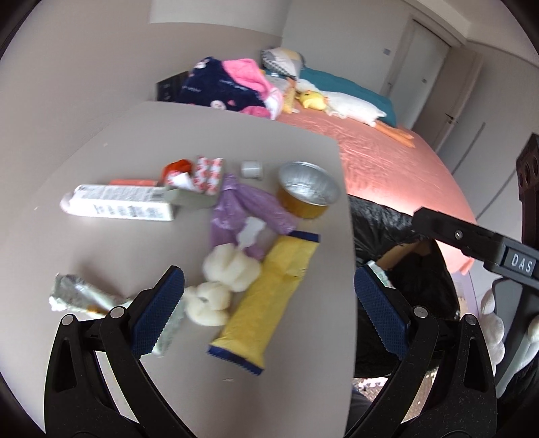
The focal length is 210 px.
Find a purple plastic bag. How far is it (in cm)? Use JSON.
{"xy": [243, 206], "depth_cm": 23.4}
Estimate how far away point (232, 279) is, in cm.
16.1
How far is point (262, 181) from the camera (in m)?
0.286
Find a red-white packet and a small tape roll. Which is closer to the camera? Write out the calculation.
Red-white packet: pixel (205, 175), depth ~ 22.6 cm
Small tape roll: pixel (252, 169), depth ~ 26.4 cm
Depths: 22.6 < 26.4
Closer to the camera: red-white packet
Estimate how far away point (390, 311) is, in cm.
6.7
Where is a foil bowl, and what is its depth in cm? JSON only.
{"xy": [308, 189], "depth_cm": 29.0}
